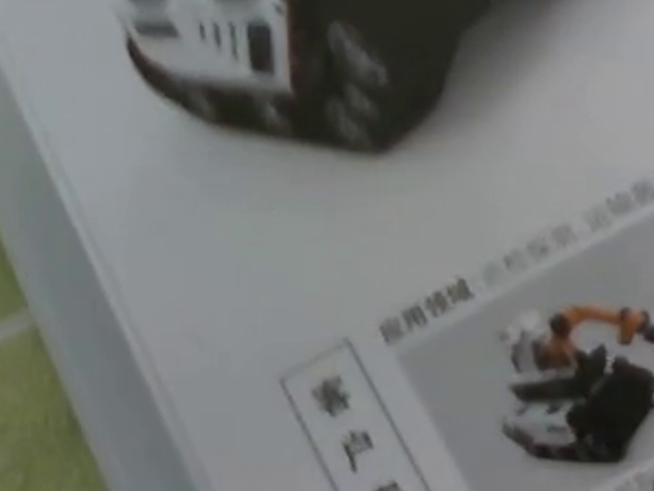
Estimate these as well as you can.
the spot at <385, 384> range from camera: 207 mm
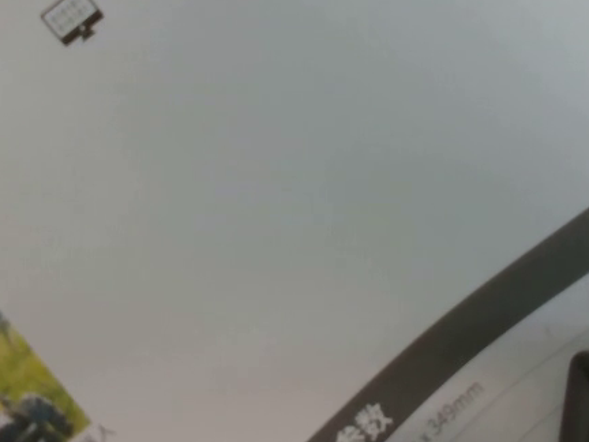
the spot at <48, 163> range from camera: 129 mm
